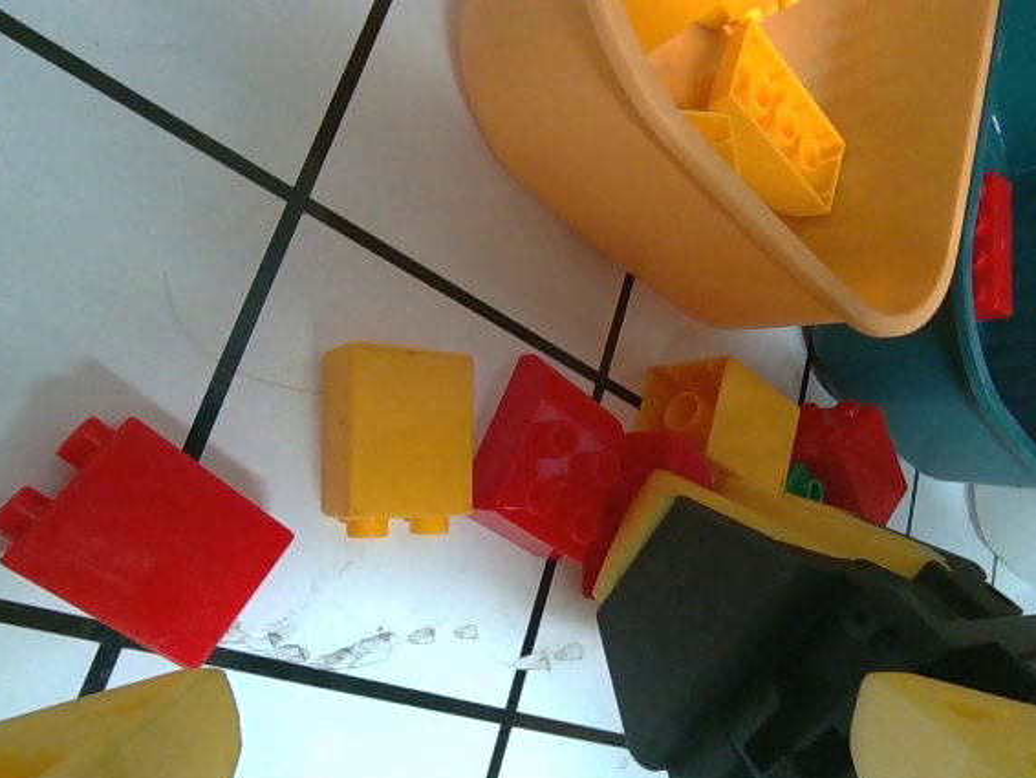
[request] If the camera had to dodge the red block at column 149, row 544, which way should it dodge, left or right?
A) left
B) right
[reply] B)
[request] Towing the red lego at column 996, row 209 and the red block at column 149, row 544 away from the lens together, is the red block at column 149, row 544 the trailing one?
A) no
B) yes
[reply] B)
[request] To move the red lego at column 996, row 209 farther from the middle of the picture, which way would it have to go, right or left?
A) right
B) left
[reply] A)
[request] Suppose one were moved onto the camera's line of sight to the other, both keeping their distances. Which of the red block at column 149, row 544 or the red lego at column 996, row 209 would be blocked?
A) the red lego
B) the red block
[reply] A)
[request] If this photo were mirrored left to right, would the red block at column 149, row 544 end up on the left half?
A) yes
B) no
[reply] B)
